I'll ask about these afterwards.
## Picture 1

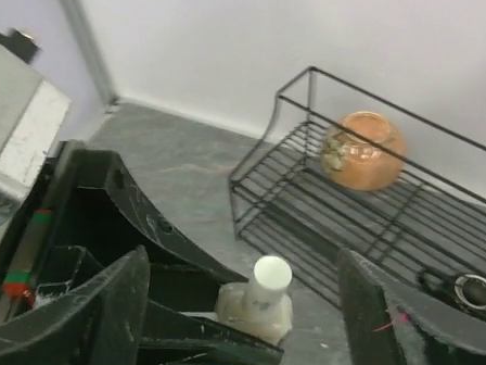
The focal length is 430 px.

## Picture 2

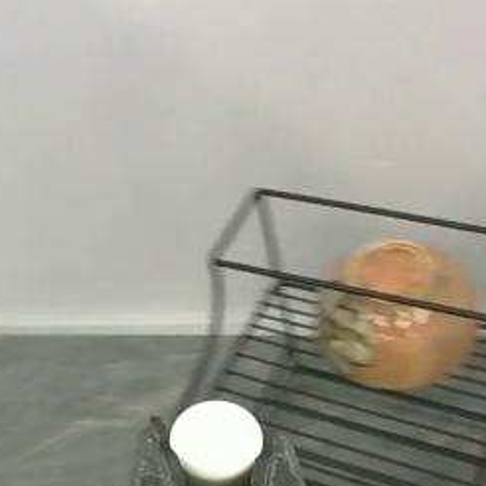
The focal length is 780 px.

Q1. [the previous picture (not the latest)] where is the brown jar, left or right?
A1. right

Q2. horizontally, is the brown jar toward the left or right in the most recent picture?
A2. right

